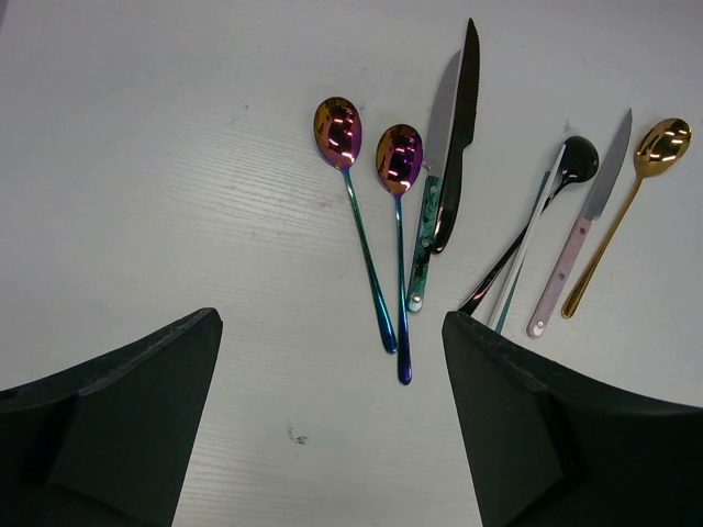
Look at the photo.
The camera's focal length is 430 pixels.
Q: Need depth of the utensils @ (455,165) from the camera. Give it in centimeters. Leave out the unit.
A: 36.2
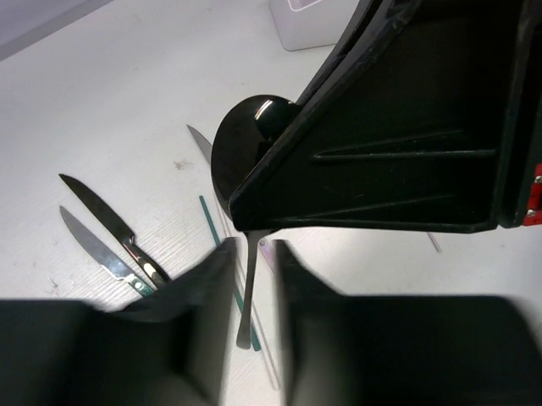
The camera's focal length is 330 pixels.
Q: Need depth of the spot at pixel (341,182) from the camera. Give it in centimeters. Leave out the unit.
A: 9.8
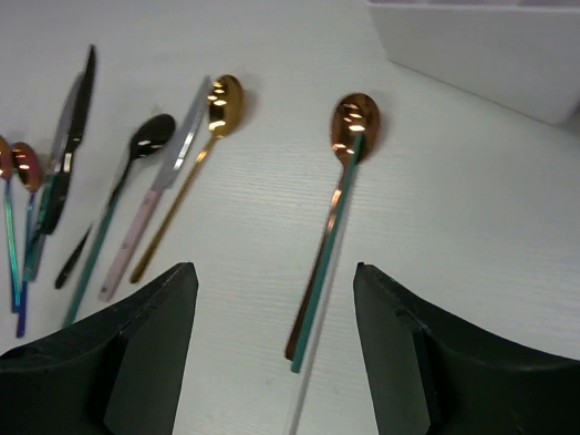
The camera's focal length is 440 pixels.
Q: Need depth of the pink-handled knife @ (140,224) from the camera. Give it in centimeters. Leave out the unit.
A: 40.1
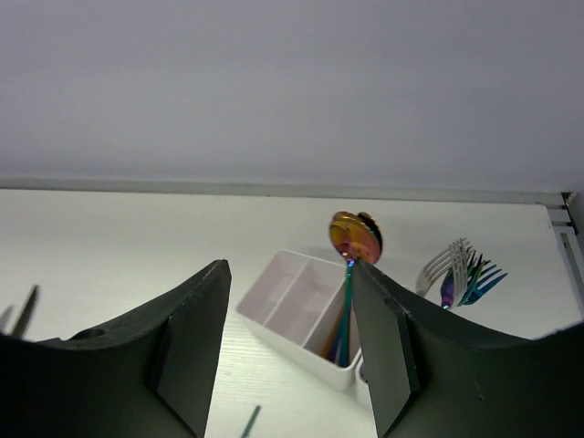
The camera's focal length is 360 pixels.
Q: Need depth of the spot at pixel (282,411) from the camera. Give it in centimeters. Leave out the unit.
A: 39.7
